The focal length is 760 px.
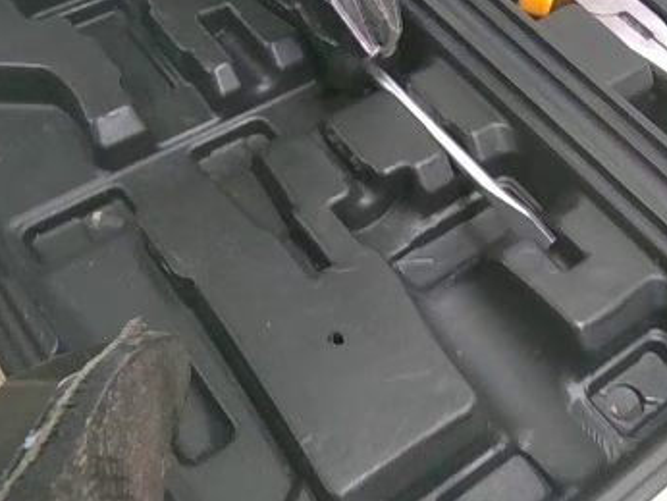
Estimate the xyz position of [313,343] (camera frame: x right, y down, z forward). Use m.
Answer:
(-0.004, 0.021, 0.167)

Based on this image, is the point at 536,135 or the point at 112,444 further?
the point at 536,135

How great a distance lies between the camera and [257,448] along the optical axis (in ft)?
0.52

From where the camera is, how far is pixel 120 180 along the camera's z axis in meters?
0.20

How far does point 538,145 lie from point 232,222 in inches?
3.19

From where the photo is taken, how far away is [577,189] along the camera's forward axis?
18.8 cm

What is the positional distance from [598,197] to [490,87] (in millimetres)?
44

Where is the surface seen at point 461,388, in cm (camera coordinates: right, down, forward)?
(2.7, 3.0, 15.9)

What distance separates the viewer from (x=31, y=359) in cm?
15.7

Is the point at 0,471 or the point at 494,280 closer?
the point at 0,471

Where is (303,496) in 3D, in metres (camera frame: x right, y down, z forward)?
(-0.006, 0.051, 0.154)

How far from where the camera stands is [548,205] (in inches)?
7.57

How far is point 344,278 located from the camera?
17.6cm

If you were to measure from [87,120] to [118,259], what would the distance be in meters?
0.04

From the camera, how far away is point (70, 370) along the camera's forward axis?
0.245 feet

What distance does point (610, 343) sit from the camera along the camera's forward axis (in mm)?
168

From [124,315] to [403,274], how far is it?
0.219ft

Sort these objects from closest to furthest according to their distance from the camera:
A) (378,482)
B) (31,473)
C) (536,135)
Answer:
(31,473)
(378,482)
(536,135)

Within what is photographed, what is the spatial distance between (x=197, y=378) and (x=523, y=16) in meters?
0.13

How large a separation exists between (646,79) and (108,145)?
14.8 centimetres

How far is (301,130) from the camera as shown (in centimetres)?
20.9

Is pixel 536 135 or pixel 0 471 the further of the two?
pixel 536 135

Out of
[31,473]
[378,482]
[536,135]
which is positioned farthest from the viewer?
[536,135]
